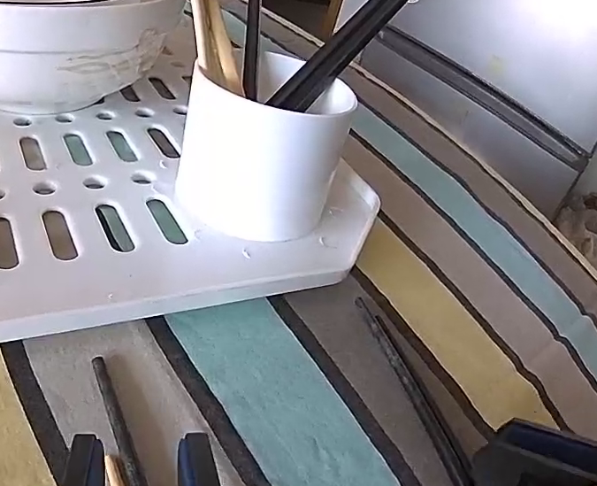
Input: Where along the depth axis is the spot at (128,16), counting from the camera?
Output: Looks like 22.3 cm.
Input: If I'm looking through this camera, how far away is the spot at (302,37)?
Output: I'd say 52.3 cm.
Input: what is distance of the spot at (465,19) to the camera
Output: 91.3 cm.
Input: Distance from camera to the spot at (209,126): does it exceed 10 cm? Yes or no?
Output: Yes
